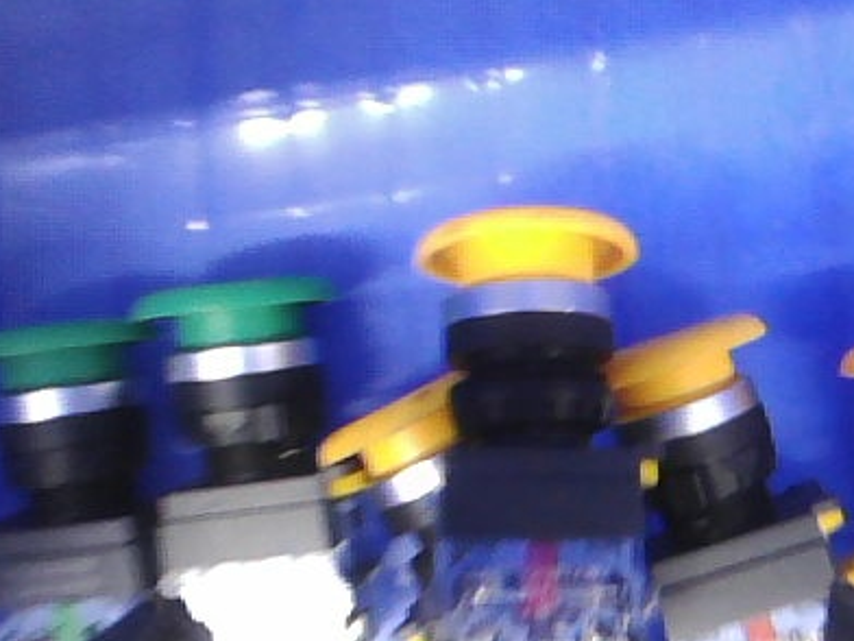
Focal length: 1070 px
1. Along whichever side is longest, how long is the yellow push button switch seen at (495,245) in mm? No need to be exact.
Roughly 37 millimetres.
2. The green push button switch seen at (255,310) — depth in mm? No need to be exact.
Roughly 197 millimetres.
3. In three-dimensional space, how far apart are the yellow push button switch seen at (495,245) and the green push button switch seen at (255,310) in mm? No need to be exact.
Roughly 51 millimetres.
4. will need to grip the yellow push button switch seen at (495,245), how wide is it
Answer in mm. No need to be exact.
Roughly 11 millimetres.
